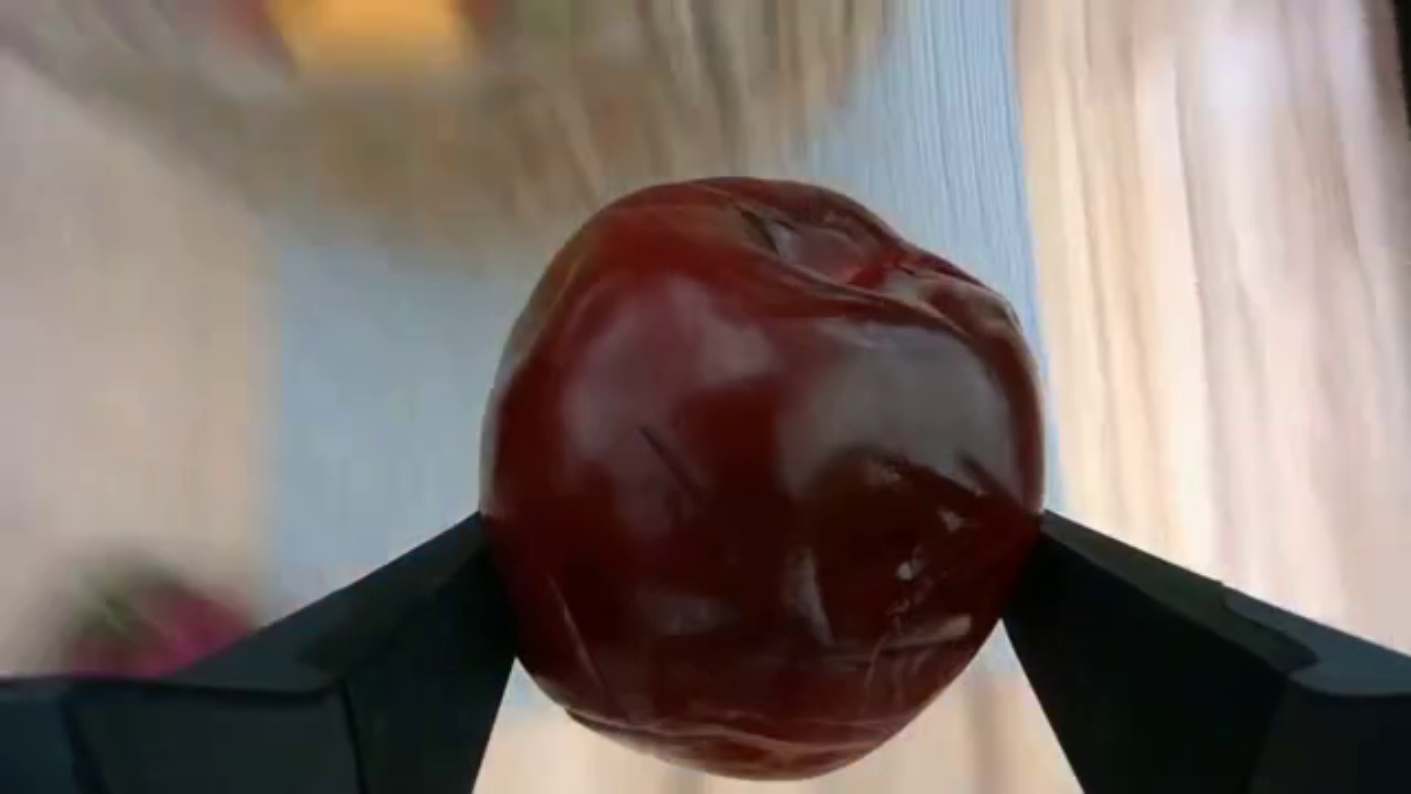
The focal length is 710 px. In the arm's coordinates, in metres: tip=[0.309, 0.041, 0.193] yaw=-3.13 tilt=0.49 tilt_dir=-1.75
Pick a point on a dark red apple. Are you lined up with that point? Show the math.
Dark red apple: at (759, 477)
Spot straight below the gripper: (769, 523)
Error right in the image: about -0.008 m
Error up in the image: about 0.006 m
Image right, in the arm's axes = (cos(yaw), sin(yaw)) = (cos(-3.13), sin(-3.13)) = (-1.000, -0.012)
Image up, in the arm's axes = (-sin(yaw), cos(yaw)) = (0.012, -1.000)
Move = error right * image right + error up * image up = -0.008 * (-1.000, -0.012) + 0.006 * (0.012, -1.000) = (0.008, -0.006) m
Goal = tip + move = (0.309, 0.041) + (0.008, -0.006) = (0.317, 0.035) m
Length of the move = sqrt(0.008^2 + (-0.006)^2) = 0.010 m
Lined up (within 0.02 m)? 0.010 < 0.02, so yes
